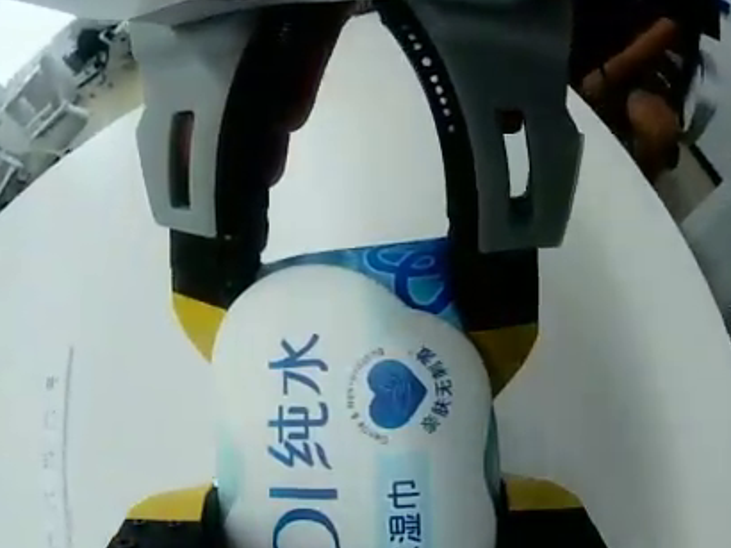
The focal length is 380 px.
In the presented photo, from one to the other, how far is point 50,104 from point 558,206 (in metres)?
3.02

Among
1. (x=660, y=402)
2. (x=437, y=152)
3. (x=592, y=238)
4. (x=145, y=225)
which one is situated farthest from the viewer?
(x=145, y=225)

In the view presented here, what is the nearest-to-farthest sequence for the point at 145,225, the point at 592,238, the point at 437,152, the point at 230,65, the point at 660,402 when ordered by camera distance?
1. the point at 230,65
2. the point at 660,402
3. the point at 592,238
4. the point at 437,152
5. the point at 145,225

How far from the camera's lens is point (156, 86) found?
74 mm

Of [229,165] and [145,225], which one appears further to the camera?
[145,225]

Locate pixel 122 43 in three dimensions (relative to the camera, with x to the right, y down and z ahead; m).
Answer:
(-2.625, -2.712, 3.010)

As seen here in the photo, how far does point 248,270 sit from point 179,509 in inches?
2.76

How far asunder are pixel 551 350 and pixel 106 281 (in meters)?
0.40

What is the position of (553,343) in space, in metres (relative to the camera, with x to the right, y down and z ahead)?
(0.118, 0.040, 0.212)

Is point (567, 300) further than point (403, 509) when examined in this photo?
Yes

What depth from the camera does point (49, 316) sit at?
12.90 inches

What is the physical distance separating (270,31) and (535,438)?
8.77 inches

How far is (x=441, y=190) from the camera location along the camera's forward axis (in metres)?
0.29

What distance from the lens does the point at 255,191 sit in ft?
0.32

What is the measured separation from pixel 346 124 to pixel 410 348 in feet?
1.01

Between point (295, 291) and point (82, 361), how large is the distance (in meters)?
0.32

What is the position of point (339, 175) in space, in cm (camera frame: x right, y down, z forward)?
(-2.1, -8.4, 31.5)

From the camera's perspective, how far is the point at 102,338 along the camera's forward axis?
29.0cm

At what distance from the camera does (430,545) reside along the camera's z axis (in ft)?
0.23

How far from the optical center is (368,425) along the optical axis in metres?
0.08

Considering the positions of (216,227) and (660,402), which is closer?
(216,227)

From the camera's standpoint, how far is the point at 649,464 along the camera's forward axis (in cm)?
16.0

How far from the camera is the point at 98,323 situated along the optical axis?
300 millimetres
